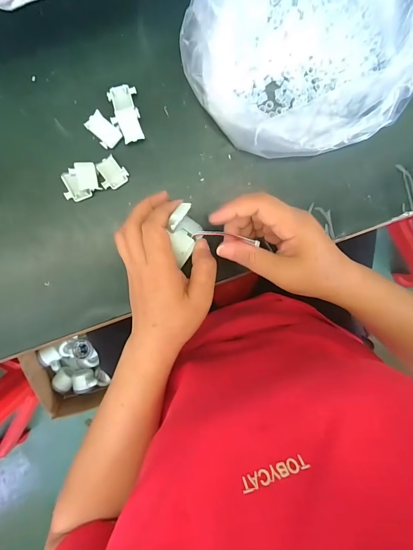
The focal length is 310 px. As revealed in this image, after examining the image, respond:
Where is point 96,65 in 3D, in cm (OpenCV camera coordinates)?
(-11.4, -21.9, 32.0)

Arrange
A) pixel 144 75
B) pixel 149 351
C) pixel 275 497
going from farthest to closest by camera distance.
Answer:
pixel 144 75 > pixel 149 351 > pixel 275 497

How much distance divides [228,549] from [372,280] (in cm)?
23.8

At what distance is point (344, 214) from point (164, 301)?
0.770 feet

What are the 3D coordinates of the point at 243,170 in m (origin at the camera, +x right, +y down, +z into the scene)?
(0.041, -0.119, 0.348)

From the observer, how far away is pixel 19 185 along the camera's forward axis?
338mm

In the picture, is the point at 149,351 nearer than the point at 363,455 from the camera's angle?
No

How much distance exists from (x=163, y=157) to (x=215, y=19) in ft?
0.43

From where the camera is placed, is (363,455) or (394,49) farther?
(394,49)

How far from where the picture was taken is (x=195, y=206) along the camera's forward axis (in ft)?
1.14

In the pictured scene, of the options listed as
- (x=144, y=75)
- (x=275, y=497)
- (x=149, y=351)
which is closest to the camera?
(x=275, y=497)

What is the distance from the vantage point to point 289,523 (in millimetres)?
181

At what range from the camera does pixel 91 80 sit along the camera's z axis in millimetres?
320

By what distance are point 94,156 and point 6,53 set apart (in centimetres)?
13.2

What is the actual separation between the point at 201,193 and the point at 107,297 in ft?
0.52

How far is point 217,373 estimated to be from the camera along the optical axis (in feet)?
0.93

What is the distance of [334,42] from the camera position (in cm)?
32.3

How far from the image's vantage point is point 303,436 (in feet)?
0.68

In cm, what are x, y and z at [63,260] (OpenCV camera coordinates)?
(-15.9, -1.7, 34.8)

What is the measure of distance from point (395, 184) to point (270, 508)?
0.35 meters

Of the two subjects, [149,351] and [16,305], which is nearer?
[149,351]

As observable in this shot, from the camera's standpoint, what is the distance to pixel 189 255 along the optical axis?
0.970ft

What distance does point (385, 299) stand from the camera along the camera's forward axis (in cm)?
29.9
